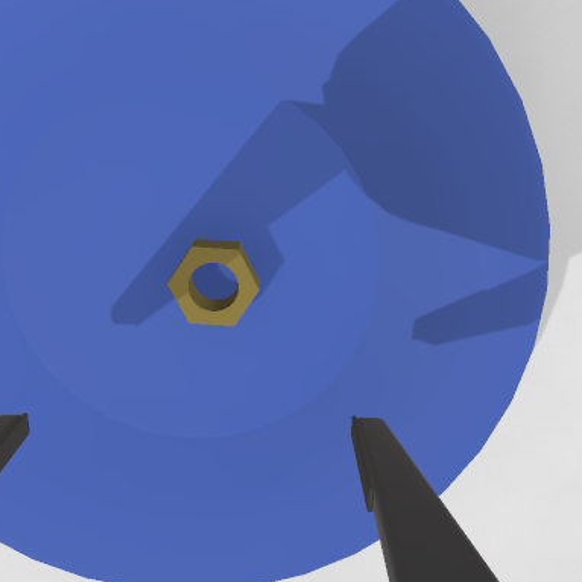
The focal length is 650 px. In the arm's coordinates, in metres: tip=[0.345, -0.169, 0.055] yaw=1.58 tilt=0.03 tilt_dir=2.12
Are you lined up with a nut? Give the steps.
Nut: pixel (207, 306)
Spot straight below the gripper: (204, 368)
Offset right in the picture: about 0.002 m
Offset up in the picture: about 0.019 m
Picture right, in the arm's axes = (cos(yaw), sin(yaw)) = (cos(1.58), sin(1.58)) = (-0.009, 1.000)
Picture up, in the arm's axes = (-sin(yaw), cos(yaw)) = (-1.000, -0.009)
Move = offset right * picture right + offset up * picture up = 0.002 * (-0.009, 1.000) + 0.019 * (-1.000, -0.009) = (-0.019, 0.002) m
Target = tip + move = (0.345, -0.169) + (-0.019, 0.002) = (0.326, -0.167) m
Length of the move = sqrt((-0.019)^2 + 0.002^2) = 0.019 m
Lined up (within 0.02 m)? 0.019 < 0.02, so yes
